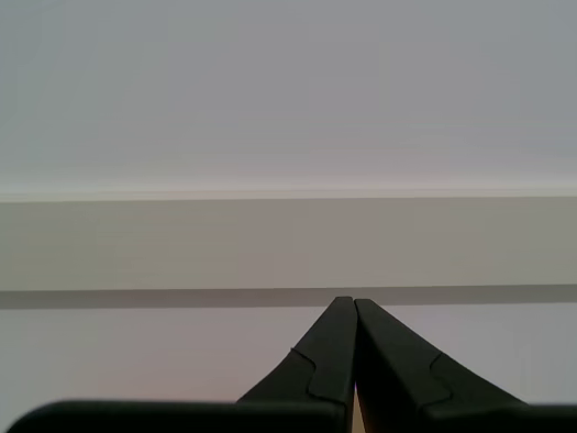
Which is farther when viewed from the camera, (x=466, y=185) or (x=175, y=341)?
(x=175, y=341)

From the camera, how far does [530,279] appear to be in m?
0.409

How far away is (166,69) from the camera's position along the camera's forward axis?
39.1 centimetres

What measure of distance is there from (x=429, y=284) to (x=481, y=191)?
0.107 metres

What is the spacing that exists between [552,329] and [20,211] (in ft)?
1.905

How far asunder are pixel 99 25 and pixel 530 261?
453mm

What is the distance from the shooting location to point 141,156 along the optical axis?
41.3 cm

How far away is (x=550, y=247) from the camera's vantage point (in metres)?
0.397

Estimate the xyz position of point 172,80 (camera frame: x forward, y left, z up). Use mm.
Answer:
(393, 103, 121)

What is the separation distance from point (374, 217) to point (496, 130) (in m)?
0.138

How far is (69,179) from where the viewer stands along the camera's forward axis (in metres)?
0.425

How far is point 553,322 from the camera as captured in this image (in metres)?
0.444

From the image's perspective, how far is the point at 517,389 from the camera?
0.474m

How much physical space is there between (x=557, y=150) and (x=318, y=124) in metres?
0.227

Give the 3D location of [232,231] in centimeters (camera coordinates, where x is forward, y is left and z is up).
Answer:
(41.4, 5.3, -1.5)

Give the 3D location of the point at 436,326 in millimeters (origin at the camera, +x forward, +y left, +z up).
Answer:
(460, -166, -123)

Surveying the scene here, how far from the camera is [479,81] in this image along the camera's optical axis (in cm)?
37.5

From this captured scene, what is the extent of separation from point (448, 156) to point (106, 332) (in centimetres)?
44.2

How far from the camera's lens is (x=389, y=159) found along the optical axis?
15.73 inches

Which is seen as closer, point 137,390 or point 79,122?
point 79,122

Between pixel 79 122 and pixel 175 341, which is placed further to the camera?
pixel 175 341
